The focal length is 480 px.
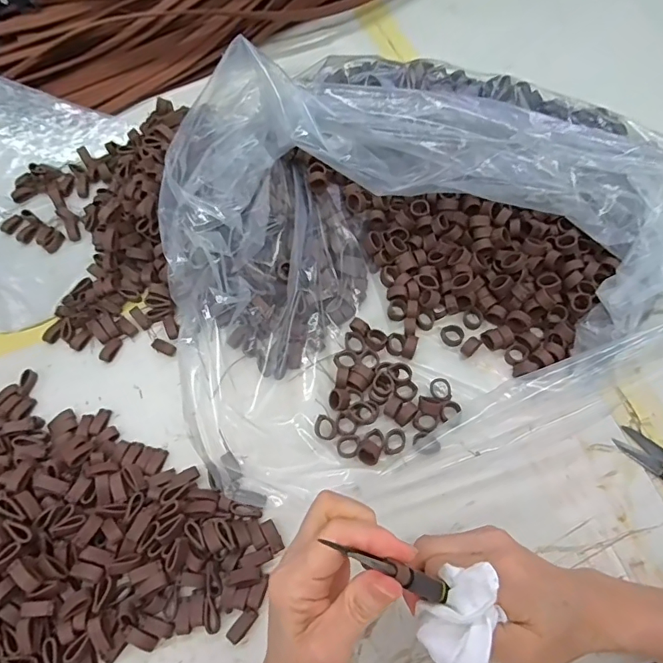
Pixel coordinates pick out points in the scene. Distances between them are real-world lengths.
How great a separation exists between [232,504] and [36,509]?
14.1cm

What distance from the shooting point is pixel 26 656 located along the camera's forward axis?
30.5 centimetres

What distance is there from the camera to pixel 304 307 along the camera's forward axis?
1.371 feet

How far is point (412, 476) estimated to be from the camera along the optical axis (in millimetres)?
363

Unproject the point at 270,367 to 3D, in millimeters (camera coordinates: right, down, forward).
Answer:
(-52, 33, 410)

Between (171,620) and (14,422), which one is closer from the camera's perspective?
(171,620)

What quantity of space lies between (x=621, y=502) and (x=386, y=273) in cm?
26.3

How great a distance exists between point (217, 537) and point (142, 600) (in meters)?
0.067

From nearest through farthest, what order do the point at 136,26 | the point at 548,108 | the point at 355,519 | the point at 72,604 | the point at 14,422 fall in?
1. the point at 355,519
2. the point at 72,604
3. the point at 14,422
4. the point at 548,108
5. the point at 136,26

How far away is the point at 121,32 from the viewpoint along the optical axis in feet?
1.860

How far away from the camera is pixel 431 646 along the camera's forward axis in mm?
226

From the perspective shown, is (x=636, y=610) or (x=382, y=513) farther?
(x=382, y=513)

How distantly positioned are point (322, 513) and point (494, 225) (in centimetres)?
30.4

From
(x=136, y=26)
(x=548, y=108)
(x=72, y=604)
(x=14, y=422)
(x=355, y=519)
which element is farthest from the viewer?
(x=136, y=26)

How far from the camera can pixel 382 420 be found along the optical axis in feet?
1.271

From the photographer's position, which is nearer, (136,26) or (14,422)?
(14,422)

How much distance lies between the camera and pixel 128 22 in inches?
22.37

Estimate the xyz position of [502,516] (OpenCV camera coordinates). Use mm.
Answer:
(128, 139, 344)

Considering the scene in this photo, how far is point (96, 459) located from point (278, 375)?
156mm

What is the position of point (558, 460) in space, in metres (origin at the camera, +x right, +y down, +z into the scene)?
(0.175, 0.101, 0.359)

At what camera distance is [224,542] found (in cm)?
33.1

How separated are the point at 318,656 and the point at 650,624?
7.47 inches

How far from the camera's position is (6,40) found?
0.603 meters
